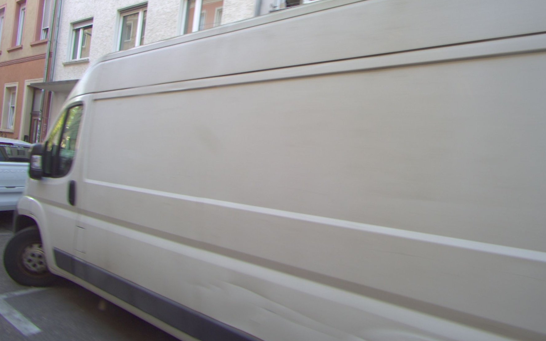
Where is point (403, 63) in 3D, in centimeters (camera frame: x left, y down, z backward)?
(-48, -38, -112)

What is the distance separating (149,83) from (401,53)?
1.80 m

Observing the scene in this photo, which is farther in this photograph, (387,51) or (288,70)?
(288,70)

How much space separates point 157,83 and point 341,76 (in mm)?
1478

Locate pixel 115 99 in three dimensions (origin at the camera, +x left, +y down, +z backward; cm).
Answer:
(127, -55, -249)

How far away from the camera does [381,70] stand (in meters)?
1.13

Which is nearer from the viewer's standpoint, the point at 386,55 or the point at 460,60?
the point at 460,60

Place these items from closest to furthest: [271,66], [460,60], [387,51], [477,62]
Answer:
1. [460,60]
2. [387,51]
3. [477,62]
4. [271,66]

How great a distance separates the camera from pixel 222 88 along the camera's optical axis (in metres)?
1.84

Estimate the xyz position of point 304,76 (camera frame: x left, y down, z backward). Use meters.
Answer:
(-0.14, -0.40, -1.34)

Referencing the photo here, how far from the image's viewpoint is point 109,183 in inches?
95.9

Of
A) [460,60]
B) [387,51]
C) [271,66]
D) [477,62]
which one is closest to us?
[460,60]

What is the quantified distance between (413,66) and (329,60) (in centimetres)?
38

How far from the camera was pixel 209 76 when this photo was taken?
1.95m

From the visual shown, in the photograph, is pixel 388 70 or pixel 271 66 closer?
pixel 388 70

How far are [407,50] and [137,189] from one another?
193 cm

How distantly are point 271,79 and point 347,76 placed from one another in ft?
1.41

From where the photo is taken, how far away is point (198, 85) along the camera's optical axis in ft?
6.51

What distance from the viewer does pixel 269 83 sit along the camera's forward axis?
5.04 feet

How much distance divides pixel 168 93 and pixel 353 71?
143 cm

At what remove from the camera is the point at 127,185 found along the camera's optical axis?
2307 mm

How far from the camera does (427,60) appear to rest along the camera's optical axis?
1.27 meters

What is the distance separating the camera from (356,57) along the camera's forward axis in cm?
121
